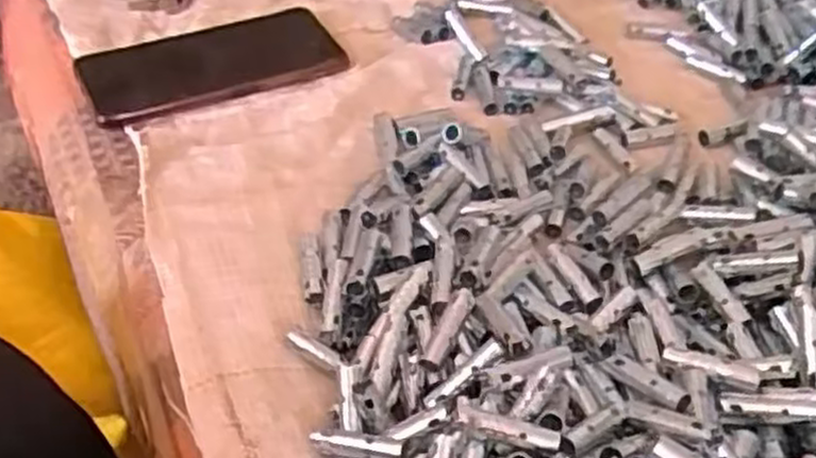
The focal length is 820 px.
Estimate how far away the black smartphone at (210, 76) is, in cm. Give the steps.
Edges: (86, 95), (333, 38)
Physical size across the line of sight ≈ 16.9 cm
Apparent size = √((333 − 86)² + (95 − 38)²) = 253 px
Distance from the camera = focal length × physical size / apparent size = 820 × 16.9 / 253 = 54.8 cm
